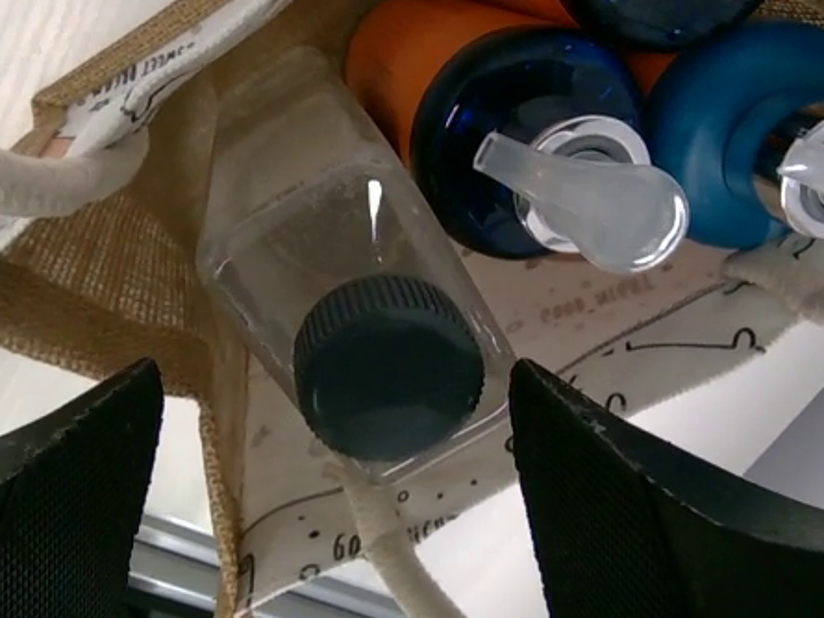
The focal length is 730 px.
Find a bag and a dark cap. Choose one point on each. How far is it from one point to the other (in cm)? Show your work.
Bag: pixel (93, 291), depth ≈ 17.8 cm
Dark cap: pixel (389, 369), depth ≈ 13.2 cm
Gap in the image plane ≈ 7.1 cm
Depth gap = 17.8 - 13.2 = 4.6 cm
Straight-line distance = √(gap in the image plane² + depth gap²) = √(7.1² + 4.6²) = 8.5 cm
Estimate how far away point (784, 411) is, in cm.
39.2
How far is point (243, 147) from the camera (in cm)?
19.4
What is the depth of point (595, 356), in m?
0.194
